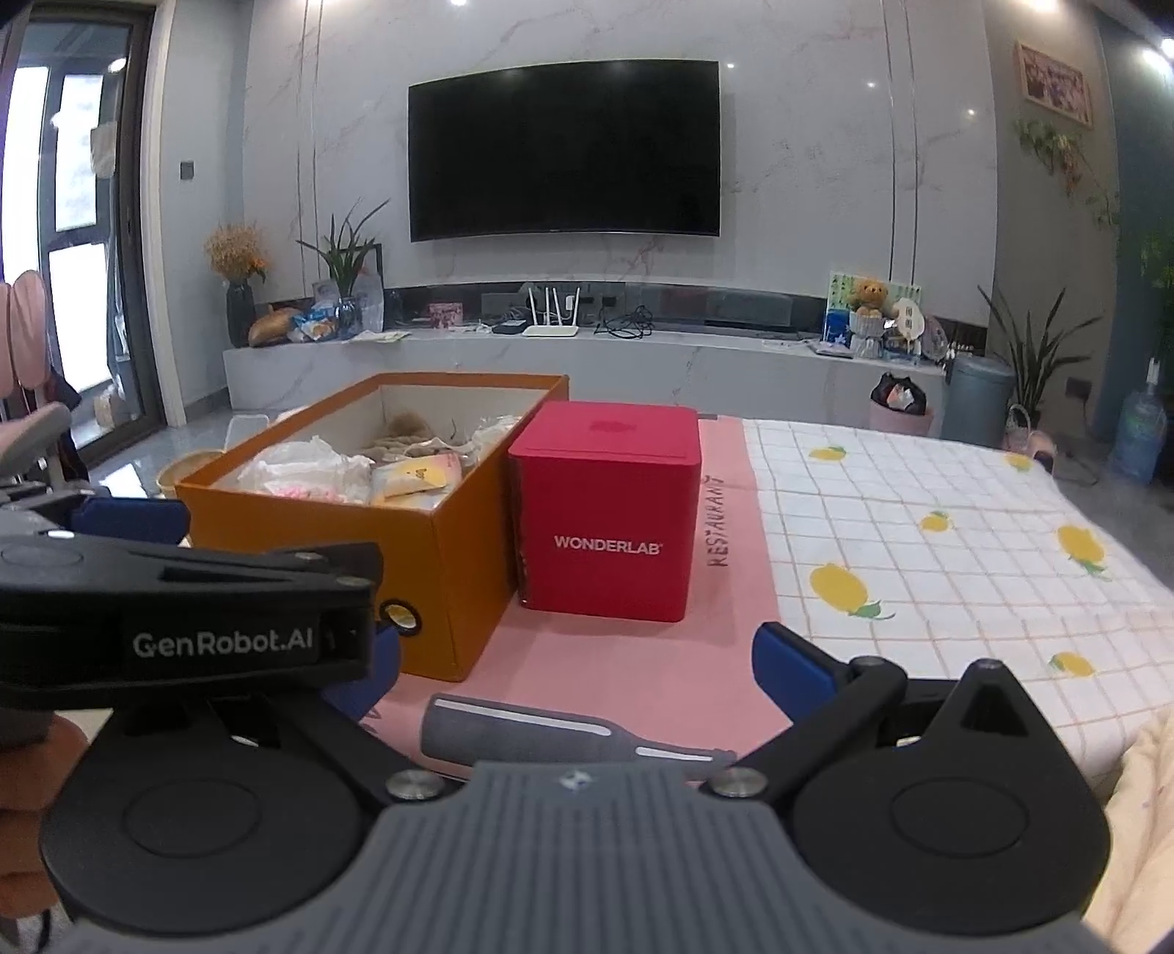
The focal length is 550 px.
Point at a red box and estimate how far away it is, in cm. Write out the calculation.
Pixel: (613, 529)
Endpoints: (516, 502), (696, 516)
Apparent span = sqrt((696 - 516)^2 + (516 - 502)^2) = 181 px
True span: about 10.3 cm
Depth = focal length * true span / apparent span = 550 * 10.3 / 181 = 31.3 cm
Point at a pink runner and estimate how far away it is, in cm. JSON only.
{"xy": [624, 676], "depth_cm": 27.5}
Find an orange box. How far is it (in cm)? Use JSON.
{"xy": [448, 558], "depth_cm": 26.0}
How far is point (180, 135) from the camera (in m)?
1.67
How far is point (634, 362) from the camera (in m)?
1.84
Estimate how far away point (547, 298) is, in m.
2.03
